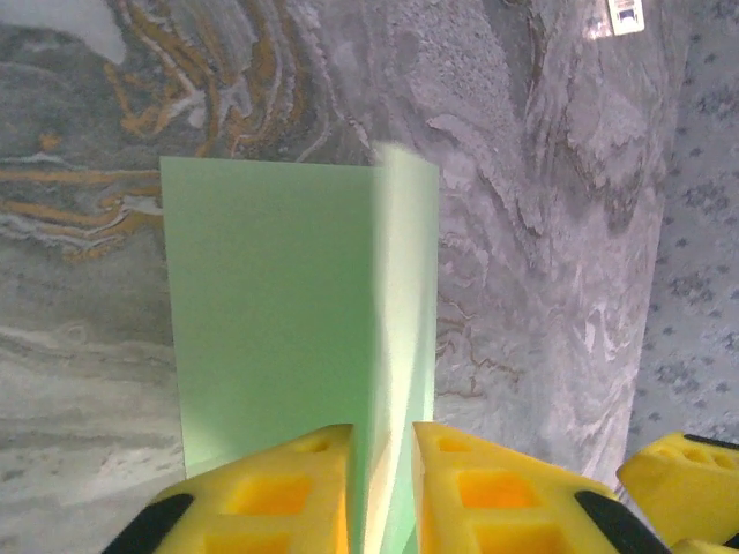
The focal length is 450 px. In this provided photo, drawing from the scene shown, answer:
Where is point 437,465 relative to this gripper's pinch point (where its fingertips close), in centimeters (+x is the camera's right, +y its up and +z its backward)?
(0.8, 0.5, 2.2)

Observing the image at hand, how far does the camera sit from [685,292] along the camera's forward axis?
574 mm

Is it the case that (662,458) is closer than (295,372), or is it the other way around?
(295,372)

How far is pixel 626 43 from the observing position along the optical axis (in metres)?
0.320

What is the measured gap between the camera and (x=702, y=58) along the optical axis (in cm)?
55.4

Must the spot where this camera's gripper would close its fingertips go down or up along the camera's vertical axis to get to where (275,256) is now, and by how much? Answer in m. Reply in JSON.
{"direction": "up", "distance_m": 0.040}

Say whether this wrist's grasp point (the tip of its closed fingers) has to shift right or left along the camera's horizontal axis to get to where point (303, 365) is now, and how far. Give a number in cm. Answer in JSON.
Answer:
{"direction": "left", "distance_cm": 1.9}

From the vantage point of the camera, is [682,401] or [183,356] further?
[682,401]

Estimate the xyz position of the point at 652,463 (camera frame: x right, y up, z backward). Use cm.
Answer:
(11.4, -7.6, -18.4)

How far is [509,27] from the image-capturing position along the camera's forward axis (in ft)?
0.627

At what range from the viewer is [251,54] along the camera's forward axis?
0.338ft

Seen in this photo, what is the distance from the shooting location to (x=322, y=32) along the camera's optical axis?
0.118 m

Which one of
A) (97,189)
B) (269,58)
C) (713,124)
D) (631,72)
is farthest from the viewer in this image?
(713,124)

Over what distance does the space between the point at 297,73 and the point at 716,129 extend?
0.620 m

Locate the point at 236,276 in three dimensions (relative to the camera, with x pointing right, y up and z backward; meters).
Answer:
(-0.031, 0.000, -0.101)

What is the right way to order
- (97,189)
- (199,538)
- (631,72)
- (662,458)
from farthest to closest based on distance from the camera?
(631,72) → (662,458) → (97,189) → (199,538)

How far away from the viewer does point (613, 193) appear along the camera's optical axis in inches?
13.64

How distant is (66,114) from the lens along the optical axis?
0.256ft

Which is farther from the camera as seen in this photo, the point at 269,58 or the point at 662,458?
the point at 662,458

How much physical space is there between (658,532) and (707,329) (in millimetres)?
470

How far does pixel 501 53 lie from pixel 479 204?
0.064 meters

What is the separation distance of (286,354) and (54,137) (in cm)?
6.4

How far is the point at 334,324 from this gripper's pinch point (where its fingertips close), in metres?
0.036

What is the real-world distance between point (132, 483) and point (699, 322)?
0.658 meters

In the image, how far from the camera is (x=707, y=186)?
552 millimetres

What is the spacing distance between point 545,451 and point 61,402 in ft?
0.976

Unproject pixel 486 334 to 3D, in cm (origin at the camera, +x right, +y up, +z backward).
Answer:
(5.2, -2.7, -21.3)
